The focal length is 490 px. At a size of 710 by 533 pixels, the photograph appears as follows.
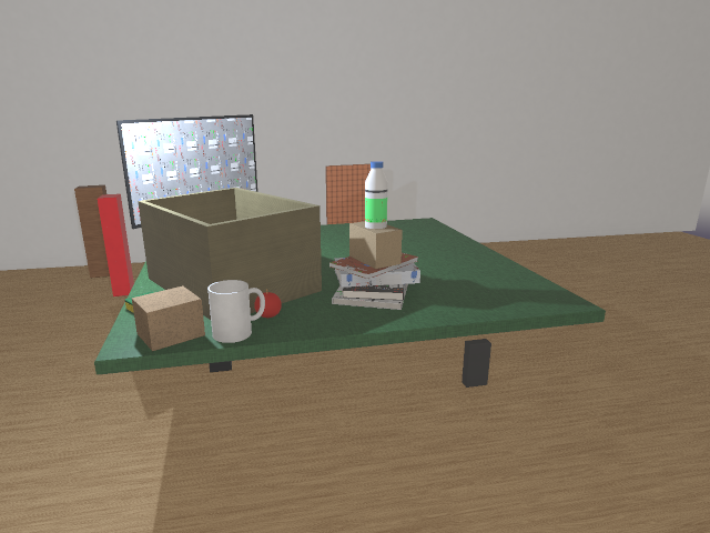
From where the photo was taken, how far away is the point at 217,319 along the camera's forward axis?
955 mm

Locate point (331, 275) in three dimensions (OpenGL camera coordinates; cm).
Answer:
(-6.8, -2.6, -135.3)

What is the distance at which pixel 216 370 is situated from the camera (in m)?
2.48

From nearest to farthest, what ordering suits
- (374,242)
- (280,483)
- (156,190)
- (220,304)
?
(220,304), (374,242), (156,190), (280,483)

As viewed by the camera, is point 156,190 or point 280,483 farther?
point 280,483

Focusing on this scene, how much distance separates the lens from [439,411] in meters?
2.21

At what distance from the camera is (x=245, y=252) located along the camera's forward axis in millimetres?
1060

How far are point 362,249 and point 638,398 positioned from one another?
1830 mm

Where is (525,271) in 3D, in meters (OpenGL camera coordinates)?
(0.466, -0.014, -1.394)

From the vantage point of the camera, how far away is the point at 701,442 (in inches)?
81.31

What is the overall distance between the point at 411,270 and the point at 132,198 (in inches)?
34.20

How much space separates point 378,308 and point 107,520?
4.083ft

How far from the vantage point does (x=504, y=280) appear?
4.349 feet

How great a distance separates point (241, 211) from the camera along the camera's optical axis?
1433 mm

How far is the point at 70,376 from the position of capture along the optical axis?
2414mm

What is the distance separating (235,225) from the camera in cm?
102.7

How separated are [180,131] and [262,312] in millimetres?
806

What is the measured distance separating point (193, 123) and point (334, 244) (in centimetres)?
60.8

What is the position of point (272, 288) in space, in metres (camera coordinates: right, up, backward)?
(-0.195, -0.051, -1.133)

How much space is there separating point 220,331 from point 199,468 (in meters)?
1.12

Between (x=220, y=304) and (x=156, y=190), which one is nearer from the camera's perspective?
(x=220, y=304)

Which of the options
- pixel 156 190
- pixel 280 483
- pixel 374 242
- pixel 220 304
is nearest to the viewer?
pixel 220 304
